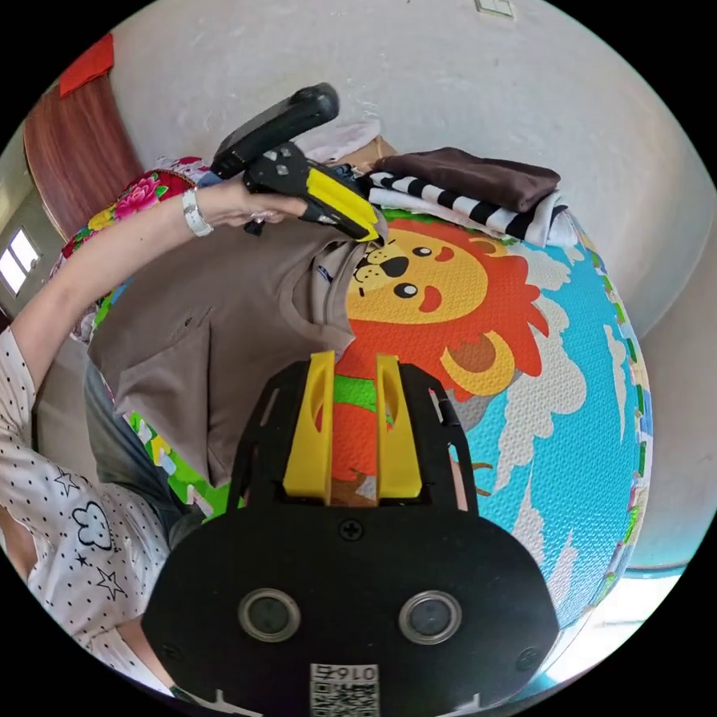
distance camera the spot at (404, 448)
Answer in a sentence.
The spot at (404, 448) lies at roughly 7.1 cm from the camera.

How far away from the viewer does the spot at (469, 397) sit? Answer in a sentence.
The spot at (469, 397) has a depth from the camera of 22.8 cm.

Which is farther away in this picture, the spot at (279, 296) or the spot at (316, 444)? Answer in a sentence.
Of the spot at (279, 296) and the spot at (316, 444), the one sitting further away is the spot at (279, 296).

